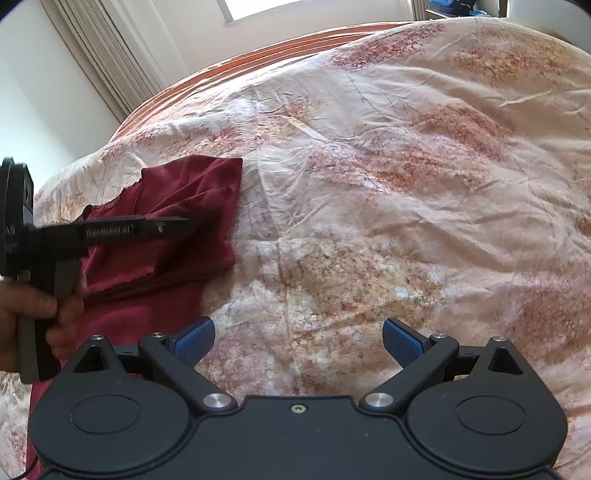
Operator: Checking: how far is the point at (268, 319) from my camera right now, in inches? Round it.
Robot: 9
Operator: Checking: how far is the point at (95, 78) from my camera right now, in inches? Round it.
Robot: 60
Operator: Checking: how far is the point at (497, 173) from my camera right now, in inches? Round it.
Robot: 9
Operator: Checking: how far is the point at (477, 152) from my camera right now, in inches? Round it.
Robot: 10
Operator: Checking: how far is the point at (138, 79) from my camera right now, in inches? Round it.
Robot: 66
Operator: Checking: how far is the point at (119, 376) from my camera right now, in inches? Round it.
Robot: 2
